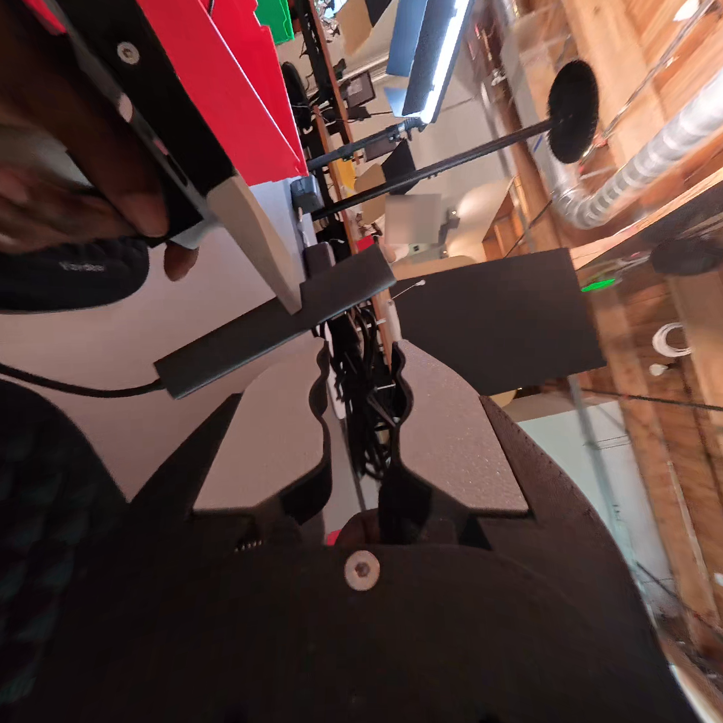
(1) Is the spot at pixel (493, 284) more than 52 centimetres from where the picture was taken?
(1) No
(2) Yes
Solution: 2
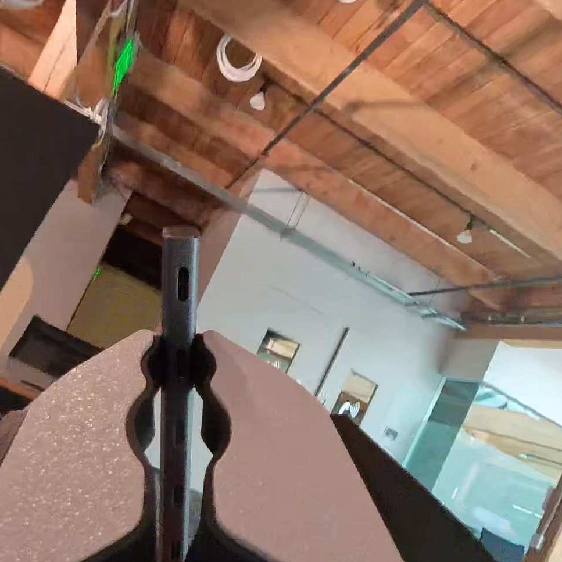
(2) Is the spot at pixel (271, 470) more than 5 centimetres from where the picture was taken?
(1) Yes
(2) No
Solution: 1
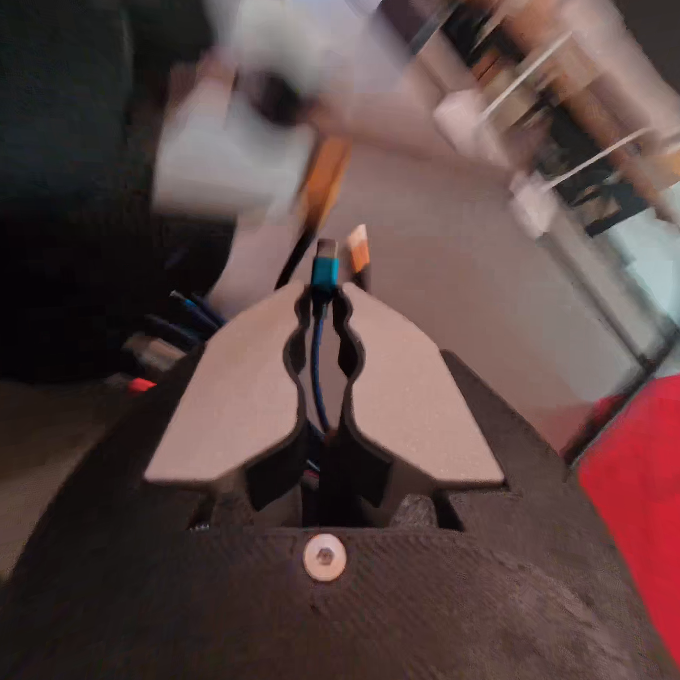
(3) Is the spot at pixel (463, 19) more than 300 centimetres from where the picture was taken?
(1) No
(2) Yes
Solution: 1
